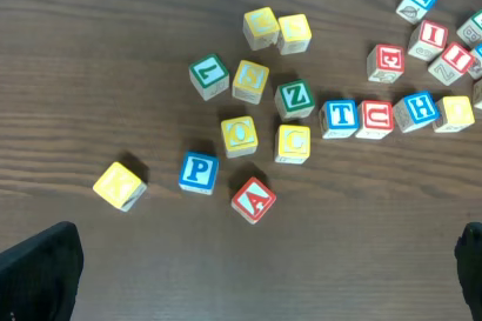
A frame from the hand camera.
[request] I need to know whether the block at <120, 187> is less than 20 inches from the hand's fingertips. Reply YES or NO.
[reply] YES
[request] In this image, how far are the gripper's fingertips from the yellow-faced cube at <293, 134>?
[reply] 10.6 inches
[request] Sideways, where's the yellow cube at <238, 127> compared to the fingertips?
[reply] left 1.0 inches
[request] From the fingertips, how far forward (along the gripper axis) is the yellow cube at <238, 127>?
[reply] 9.6 inches
